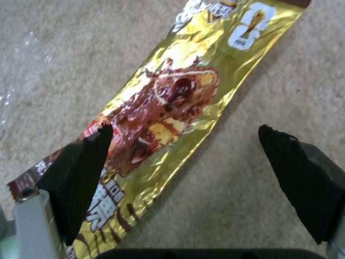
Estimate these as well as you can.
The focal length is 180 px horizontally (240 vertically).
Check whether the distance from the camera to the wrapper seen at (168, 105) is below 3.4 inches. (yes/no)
no
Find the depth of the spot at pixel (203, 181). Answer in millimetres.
approx. 116 millimetres
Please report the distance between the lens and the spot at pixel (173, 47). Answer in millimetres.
approx. 134 millimetres
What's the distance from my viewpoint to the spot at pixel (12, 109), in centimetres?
approx. 15.4 centimetres
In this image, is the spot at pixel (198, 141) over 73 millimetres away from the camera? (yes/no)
yes
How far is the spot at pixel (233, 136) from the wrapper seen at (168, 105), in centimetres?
approx. 4.6 centimetres
